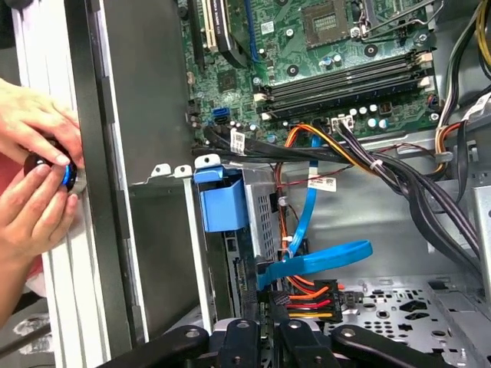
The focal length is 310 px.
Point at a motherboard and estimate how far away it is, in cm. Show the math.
Location: (273, 65)
Edge pixels: (187, 72), (431, 71)
Size in the image = √((431 - 187)² + (72 - 71)²) = 244 px
Physical size ≈ 24.3 cm
Depth = focal length × physical size / size in the image = 310 × 24.3 / 244 = 30.9 cm
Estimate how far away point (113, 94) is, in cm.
20.1
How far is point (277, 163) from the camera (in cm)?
26.8
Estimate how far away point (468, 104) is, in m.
0.271
